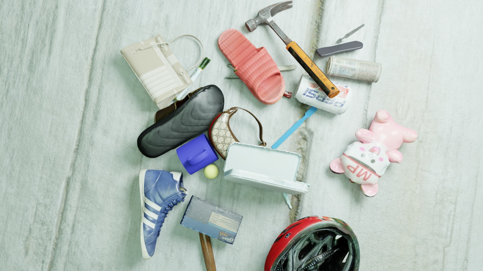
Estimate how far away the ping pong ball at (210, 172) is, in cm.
93.6
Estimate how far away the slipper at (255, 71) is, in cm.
91.9
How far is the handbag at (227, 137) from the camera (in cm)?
91.5
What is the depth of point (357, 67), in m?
0.901
